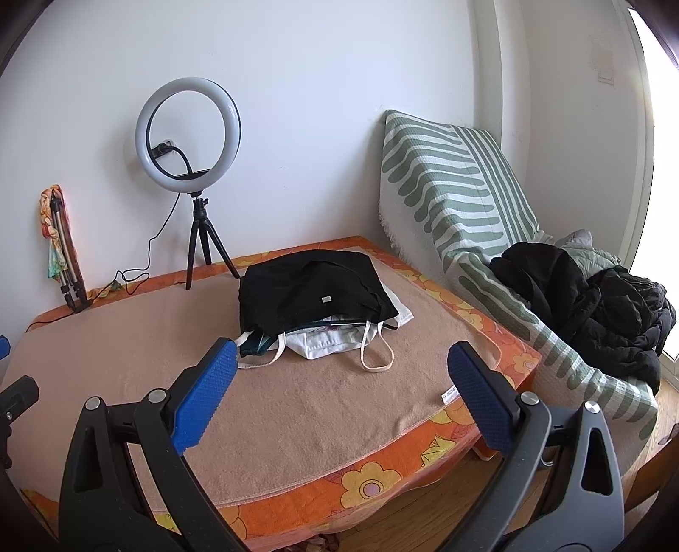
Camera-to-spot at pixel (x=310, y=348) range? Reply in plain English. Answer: It's roughly 14.6 inches from the lens.
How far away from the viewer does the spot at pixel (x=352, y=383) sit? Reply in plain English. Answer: That's 13.0 inches.
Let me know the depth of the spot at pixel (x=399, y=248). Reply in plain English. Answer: That's 28.8 inches.
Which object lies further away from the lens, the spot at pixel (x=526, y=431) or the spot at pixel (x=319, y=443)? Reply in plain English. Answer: I think the spot at pixel (x=319, y=443).
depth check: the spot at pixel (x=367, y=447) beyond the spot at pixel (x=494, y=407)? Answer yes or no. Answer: yes
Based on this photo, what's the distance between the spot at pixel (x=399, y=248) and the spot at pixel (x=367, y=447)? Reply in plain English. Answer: It's about 22.4 inches.
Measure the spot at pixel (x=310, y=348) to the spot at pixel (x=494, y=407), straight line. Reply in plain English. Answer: 12.9 inches or so.
